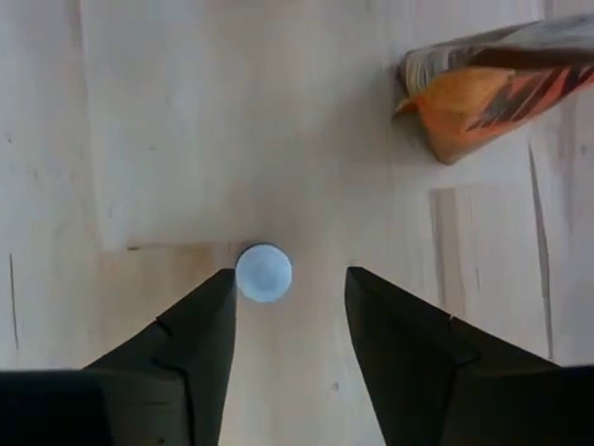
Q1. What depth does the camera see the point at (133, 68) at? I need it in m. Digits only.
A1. 0.151

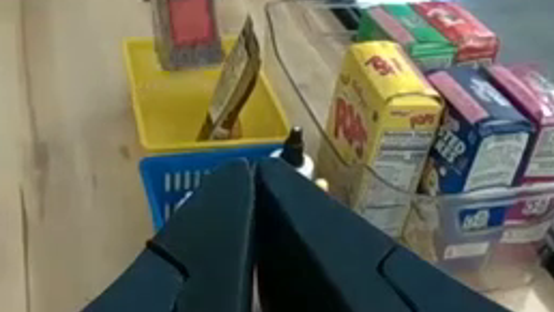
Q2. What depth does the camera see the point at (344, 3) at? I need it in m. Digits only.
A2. 0.824

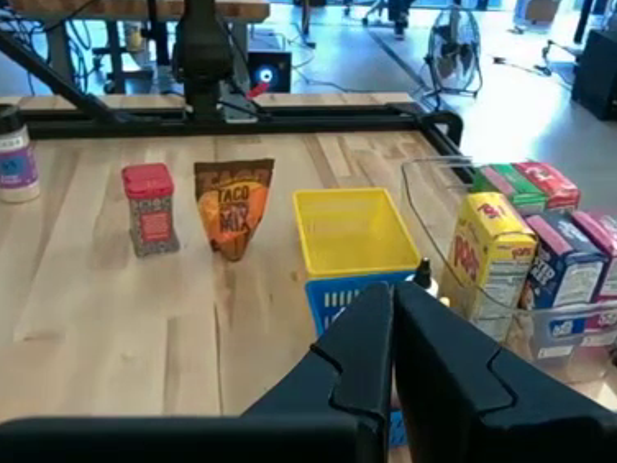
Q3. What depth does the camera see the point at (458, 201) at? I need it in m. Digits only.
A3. 0.727

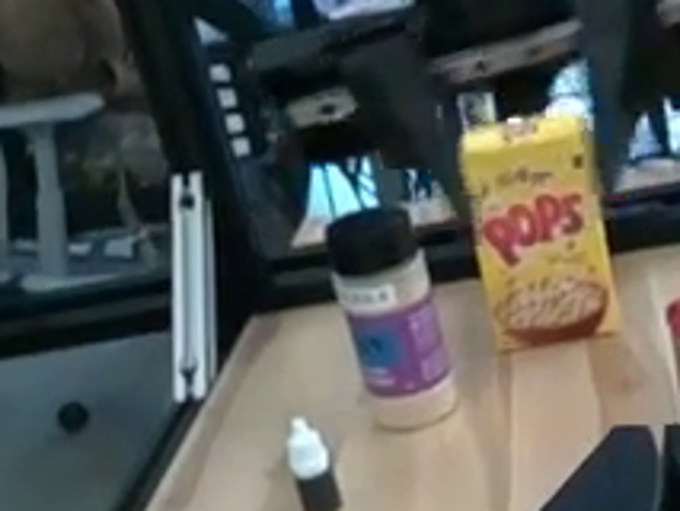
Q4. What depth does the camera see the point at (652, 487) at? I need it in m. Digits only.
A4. 0.085

